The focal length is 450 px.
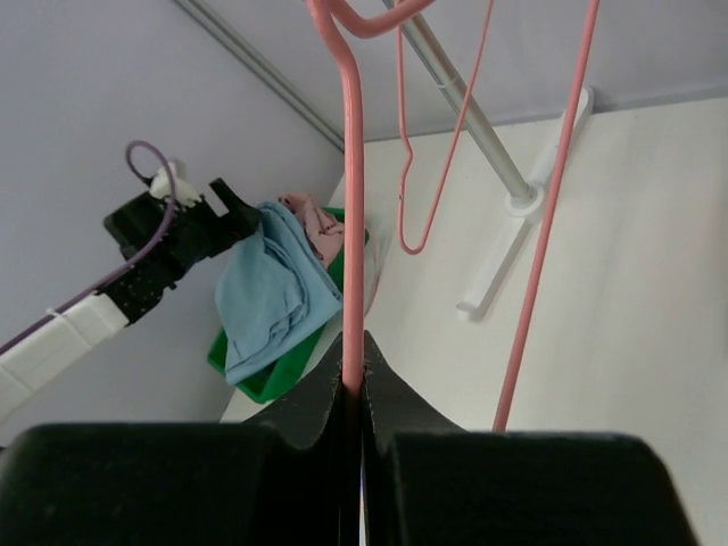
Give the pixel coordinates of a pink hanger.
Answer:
(354,228)

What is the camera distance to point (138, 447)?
33 millimetres

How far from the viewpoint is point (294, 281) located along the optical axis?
739 millimetres

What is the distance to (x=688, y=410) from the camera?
15.83 inches

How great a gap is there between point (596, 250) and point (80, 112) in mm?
809

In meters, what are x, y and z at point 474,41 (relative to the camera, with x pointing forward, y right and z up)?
(0.629, 0.158, 0.335)

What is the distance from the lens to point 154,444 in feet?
0.11

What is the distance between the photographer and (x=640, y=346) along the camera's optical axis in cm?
45.1

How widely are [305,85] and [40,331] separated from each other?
2.194ft

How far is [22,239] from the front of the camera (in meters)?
0.70

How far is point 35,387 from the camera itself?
48.3cm

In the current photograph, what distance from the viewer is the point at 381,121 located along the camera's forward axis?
2.986 feet

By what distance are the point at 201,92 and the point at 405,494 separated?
0.95 meters

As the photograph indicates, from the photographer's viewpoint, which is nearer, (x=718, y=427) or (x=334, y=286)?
(x=718, y=427)

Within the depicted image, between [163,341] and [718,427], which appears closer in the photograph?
[718,427]

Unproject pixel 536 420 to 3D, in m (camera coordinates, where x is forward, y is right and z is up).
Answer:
(0.486, 0.189, -0.157)

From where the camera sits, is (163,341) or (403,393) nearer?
(403,393)
